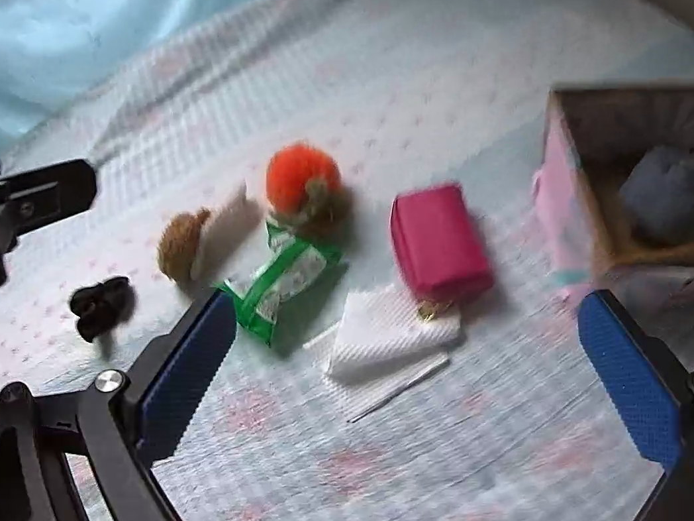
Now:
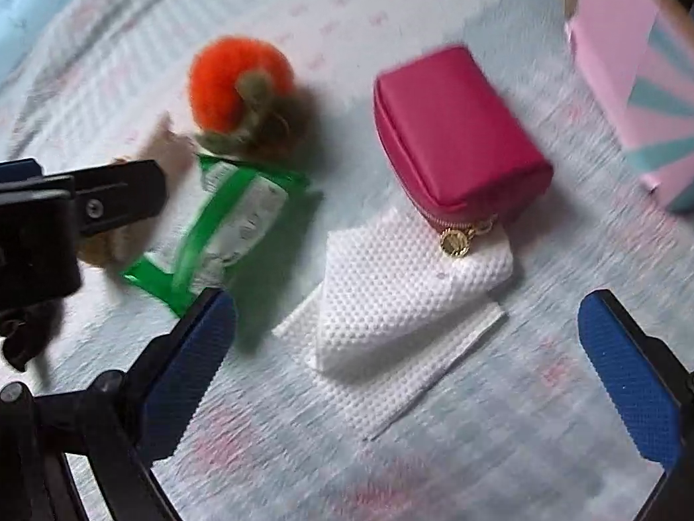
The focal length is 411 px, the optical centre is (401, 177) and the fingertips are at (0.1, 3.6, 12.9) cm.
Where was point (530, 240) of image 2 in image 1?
[474, 317]
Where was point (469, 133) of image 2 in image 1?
[446, 247]
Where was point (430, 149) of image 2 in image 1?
[420, 251]
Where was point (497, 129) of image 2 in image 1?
[463, 246]
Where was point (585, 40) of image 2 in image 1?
[545, 186]
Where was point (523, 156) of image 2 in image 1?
[475, 266]
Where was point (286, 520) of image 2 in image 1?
[284, 468]
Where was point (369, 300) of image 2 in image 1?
[367, 336]
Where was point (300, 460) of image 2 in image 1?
[303, 429]
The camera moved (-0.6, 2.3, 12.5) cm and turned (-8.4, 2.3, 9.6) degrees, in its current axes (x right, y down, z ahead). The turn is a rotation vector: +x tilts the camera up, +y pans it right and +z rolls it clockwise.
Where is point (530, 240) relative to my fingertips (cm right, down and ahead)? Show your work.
Match in image 1: (474, 317)
Lens distortion: small
Without the rotation = (474, 317) rotated by (8.4, -2.3, -9.6) degrees = (471, 240)
Parallax in x = 471 - 530 = -59 px
Pixels from centre = 471 - 401 = 70 px
Depth = (focal length * move right - pixels from centre * move ahead) / parallax = (411 * (-0.6) - 70 * 12.5) / (-59) = (-246.6 - 875) / (-59) = -1121.6 / (-59) = 19.0 cm
Right of the camera ≈ 6.2 cm
Down from the camera ≈ 3.0 cm
Offset = (right, down, depth) - fingertips = (6.2, 3.0, 19.0) - (0.1, 3.6, 12.9) = (6.1, -0.6, 6.1) cm
Is that point where the fingertips would close? no
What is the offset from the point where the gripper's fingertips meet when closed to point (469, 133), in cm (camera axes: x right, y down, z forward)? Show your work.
Match in image 1: (446, 247)
Lens distortion: small
Without the rotation = (446, 247) rotated by (8.4, -2.3, -9.6) degrees = (435, 179)
Parallax in y = 179 - 133 = 46 px
Pixels from centre = 179 - 177 = 2 px
Depth = (focal length * move down - pixels from centre * move ahead) / parallax = (411 * 2.3 - 2 * 12.5) / 46 = (945.3 - 25) / 46 = 920.3 / 46 = 20.0 cm
Right of the camera = (x - centre x) * depth / focal length = (469 - 401) * 20.0 / 411 = 3.3 cm
Down from the camera = (y - centre y) * depth / focal length = (133 - 177) * 20.0 / 411 = -2.1 cm
Offset = (right, down, depth) - fingertips = (3.3, -2.1, 20.0) - (0.1, 3.6, 12.9) = (3.2, -5.7, 7.1) cm
Is that point where the fingertips would close? no
